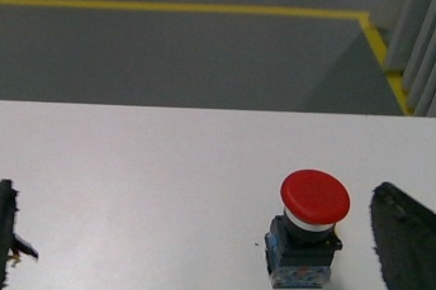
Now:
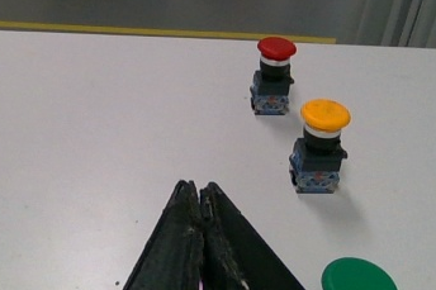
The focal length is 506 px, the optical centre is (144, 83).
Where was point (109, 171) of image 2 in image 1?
out of view
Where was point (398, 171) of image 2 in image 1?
out of view
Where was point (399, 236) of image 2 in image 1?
out of view
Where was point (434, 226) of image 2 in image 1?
out of view
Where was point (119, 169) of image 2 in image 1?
out of view
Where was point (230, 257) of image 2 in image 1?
on the gripper
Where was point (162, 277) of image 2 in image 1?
on the gripper
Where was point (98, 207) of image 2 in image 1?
out of view
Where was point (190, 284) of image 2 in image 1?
on the gripper
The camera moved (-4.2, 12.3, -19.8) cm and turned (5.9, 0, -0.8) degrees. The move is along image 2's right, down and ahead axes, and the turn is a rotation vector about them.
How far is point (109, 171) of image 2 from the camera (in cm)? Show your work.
Same point in image 1: out of view, so can't triangulate
Estimated depth ≈ 44.2 cm
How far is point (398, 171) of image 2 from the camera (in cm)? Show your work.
Same point in image 1: out of view, so can't triangulate
Estimated depth ≈ 44.6 cm
